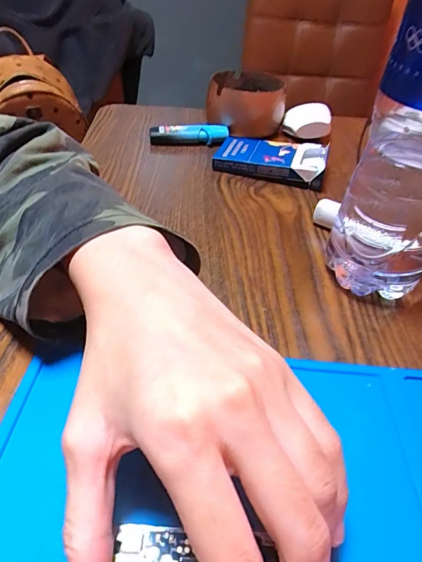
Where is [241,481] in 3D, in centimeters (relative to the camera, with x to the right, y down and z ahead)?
(0.9, 6.0, 12.2)

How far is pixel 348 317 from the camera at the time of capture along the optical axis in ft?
0.836

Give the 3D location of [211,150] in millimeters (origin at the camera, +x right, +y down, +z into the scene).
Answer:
(0, -138, 427)

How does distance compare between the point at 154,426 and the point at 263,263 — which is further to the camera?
the point at 263,263

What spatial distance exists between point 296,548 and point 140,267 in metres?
0.114

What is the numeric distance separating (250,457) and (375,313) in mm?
170

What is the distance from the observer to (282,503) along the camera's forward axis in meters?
0.117

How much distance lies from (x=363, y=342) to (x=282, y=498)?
0.479 feet

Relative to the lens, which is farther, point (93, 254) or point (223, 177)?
point (223, 177)

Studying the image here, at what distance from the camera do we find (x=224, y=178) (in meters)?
0.383

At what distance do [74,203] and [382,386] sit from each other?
0.619 feet

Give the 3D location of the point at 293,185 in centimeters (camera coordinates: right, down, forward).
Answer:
(7.7, -8.8, 37.7)

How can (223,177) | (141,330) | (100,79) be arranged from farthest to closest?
(100,79)
(223,177)
(141,330)

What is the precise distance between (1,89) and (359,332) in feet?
2.362

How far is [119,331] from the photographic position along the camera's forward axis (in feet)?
0.515

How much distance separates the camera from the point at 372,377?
0.221 metres

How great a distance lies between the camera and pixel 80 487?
0.139 metres

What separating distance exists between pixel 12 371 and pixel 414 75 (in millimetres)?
246

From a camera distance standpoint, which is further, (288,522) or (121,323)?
(121,323)

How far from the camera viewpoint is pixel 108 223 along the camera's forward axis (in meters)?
0.195

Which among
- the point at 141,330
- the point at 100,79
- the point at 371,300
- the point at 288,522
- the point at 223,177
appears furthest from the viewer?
the point at 100,79

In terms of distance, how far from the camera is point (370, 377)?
22.1cm

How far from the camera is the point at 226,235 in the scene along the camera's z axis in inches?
12.34
